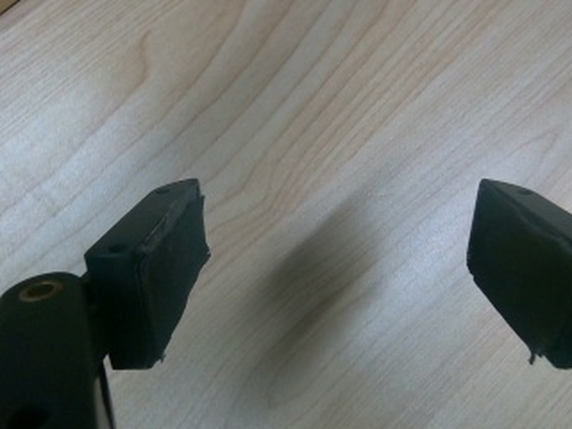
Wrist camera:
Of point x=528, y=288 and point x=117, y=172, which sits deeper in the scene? Point x=117, y=172
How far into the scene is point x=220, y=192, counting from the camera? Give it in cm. Approximately 14.3 cm
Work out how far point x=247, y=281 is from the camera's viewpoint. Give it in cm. Approximately 14.1 cm
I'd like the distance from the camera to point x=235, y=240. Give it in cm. Approximately 14.2 cm
